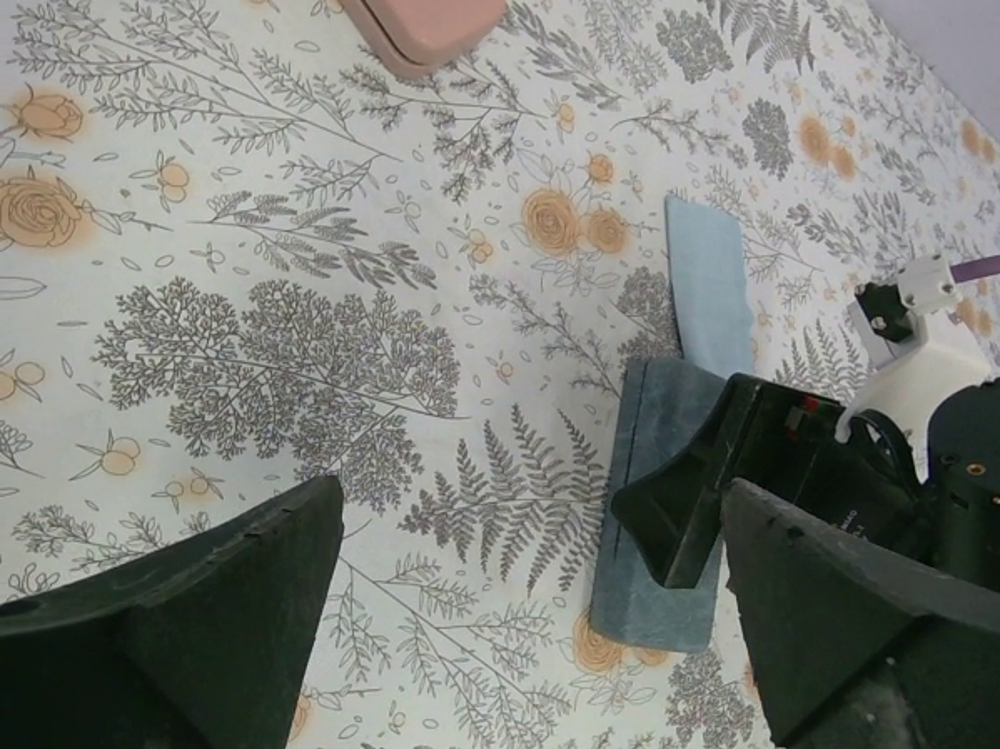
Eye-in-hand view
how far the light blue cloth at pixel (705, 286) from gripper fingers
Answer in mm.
327

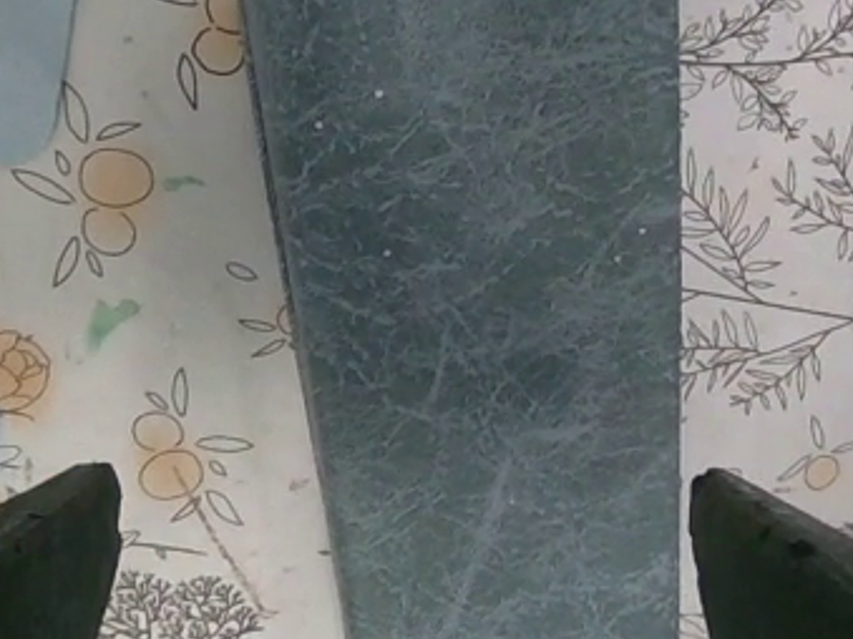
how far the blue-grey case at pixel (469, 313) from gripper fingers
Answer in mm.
32

